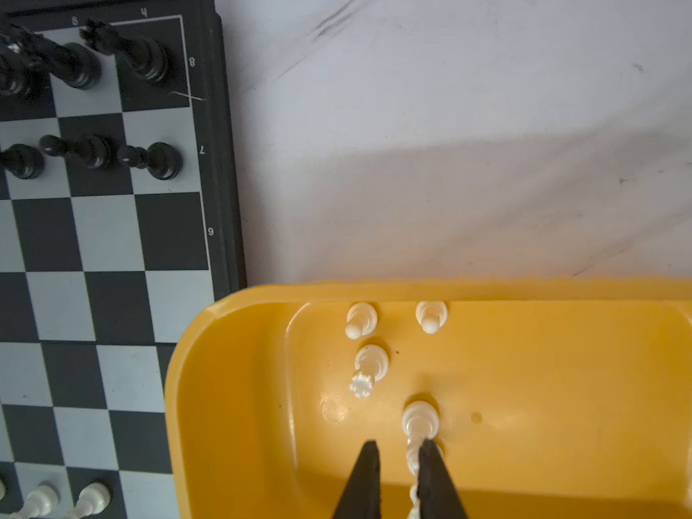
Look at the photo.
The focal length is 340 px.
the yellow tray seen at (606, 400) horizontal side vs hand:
right
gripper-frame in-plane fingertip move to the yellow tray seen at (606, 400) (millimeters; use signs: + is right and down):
[106, 43]
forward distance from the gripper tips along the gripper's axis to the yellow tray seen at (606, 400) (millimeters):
59
